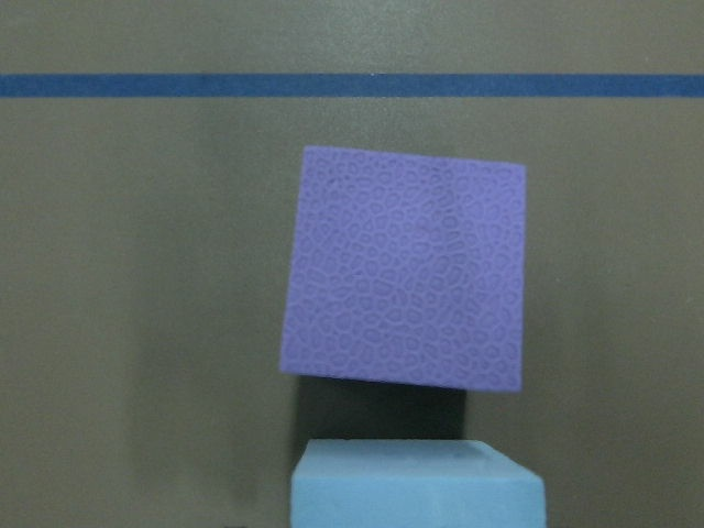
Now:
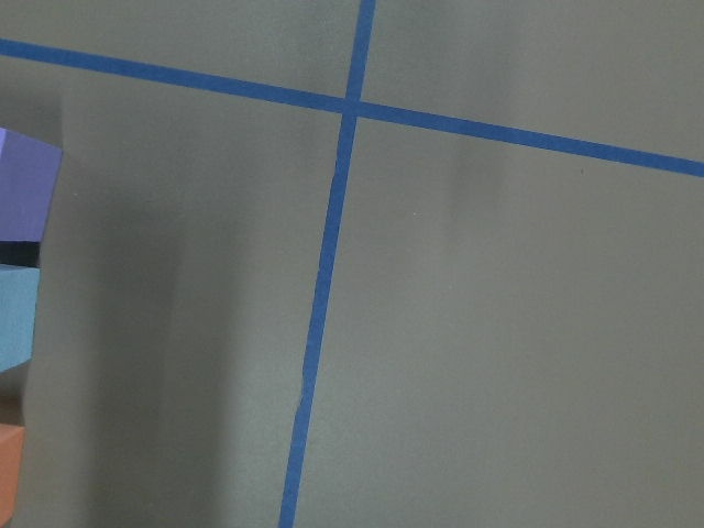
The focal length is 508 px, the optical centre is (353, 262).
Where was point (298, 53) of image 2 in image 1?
out of view
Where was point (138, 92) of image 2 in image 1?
[568, 117]
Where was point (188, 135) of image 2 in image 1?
[661, 168]
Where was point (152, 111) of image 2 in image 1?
[596, 141]
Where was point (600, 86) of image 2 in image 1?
out of view
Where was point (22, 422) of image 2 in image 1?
out of view
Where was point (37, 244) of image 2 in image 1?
[460, 387]
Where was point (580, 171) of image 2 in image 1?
out of view
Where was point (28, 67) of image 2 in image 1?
[397, 107]
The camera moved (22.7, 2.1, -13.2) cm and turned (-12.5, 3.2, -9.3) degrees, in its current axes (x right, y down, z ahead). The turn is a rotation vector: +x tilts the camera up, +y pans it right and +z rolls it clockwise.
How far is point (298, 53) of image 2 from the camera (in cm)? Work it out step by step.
In image 1: out of view, so can't triangulate
Depth by eye ≈ 33.5 cm
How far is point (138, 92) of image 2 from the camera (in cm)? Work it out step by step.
In image 1: (568, 117)
Lens distortion: small
Without the rotation = (568, 117) rotated by (12.5, -3.2, 9.3) degrees = (582, 31)
Disparity in x = 582 - 138 = 444 px
Pixels from centre = 582 - 353 = 229 px
Depth = (focal length * move right - pixels from centre * move ahead) / disparity = (508 * 22.7 - 229 * (-13.2)) / 444 = (11531.6 - (-3022.8)) / 444 = 14554.4 / 444 = 32.8 cm
